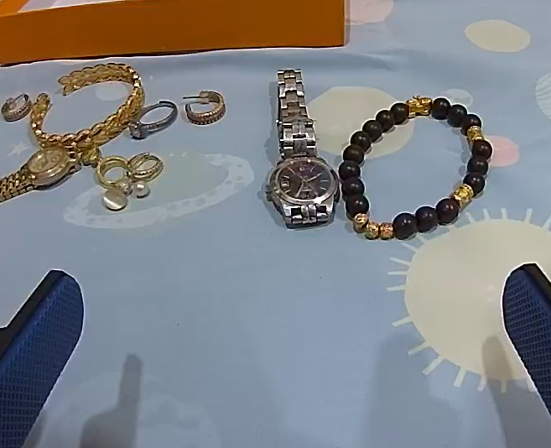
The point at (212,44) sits 247 mm from the camera.
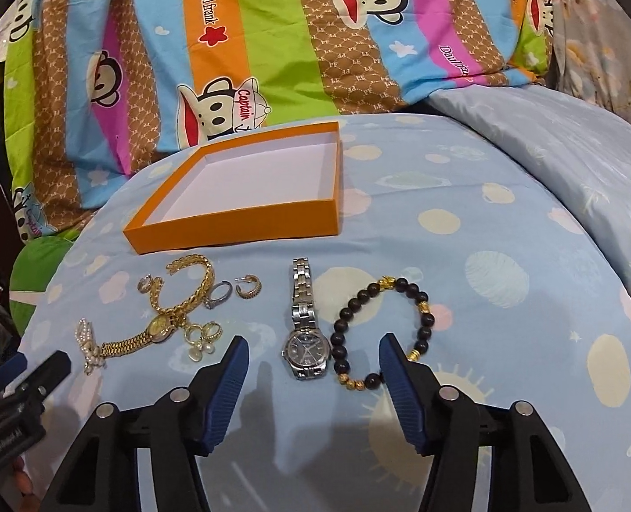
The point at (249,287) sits 185 mm from the camera.
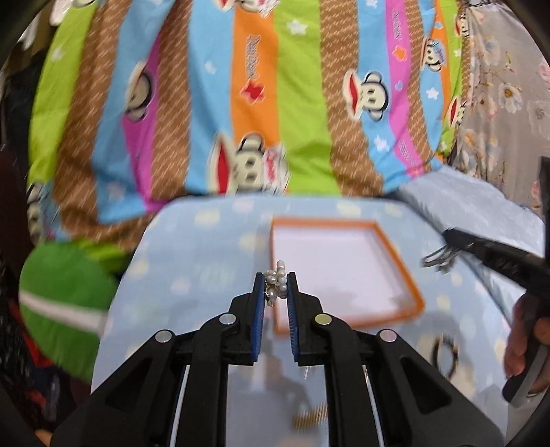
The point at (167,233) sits 355 mm from the camera.
